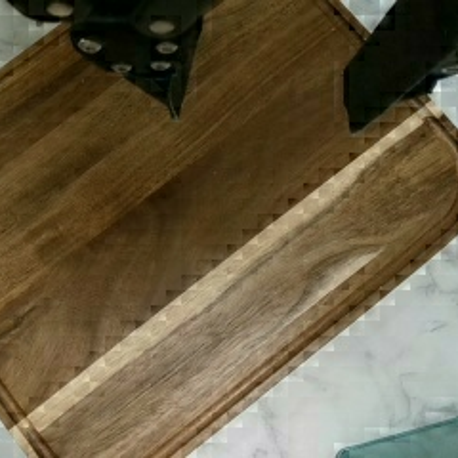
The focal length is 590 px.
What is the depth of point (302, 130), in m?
0.446
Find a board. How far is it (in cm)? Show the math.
Position in the image: (138, 256)
Opposite edges: (49, 34), (297, 366)
Size in the image = √((297 − 49)² + (366 − 34)²) = 414 px
Physical size ≈ 31.7 cm
Depth = focal length × physical size / size in the image = 590 × 31.7 / 414 = 45.2 cm
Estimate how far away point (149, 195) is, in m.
0.442
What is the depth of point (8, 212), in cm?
44.4
